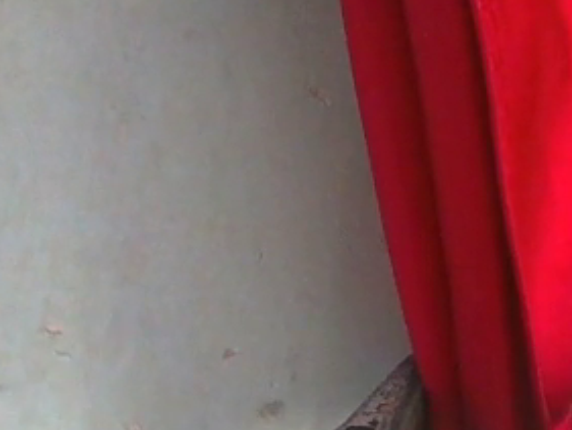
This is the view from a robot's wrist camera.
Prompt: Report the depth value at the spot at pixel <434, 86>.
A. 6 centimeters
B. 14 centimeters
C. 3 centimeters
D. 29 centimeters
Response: B.

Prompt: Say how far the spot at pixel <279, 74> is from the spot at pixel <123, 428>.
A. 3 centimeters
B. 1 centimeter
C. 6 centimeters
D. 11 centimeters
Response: C.

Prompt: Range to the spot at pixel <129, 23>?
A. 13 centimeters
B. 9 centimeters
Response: A.

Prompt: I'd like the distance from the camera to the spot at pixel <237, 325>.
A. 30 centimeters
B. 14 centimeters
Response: B.

